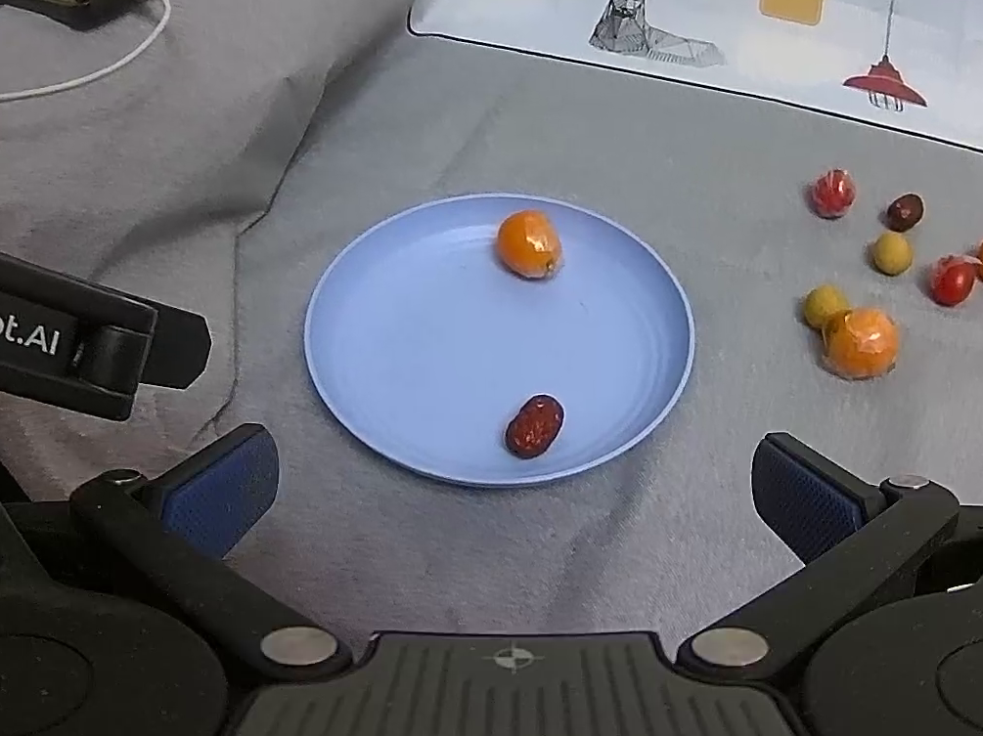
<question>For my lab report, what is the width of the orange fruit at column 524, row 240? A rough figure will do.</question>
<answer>about 4 cm</answer>
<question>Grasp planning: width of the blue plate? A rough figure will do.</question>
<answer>about 20 cm</answer>
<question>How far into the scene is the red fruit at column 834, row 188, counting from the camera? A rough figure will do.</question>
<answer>about 46 cm</answer>
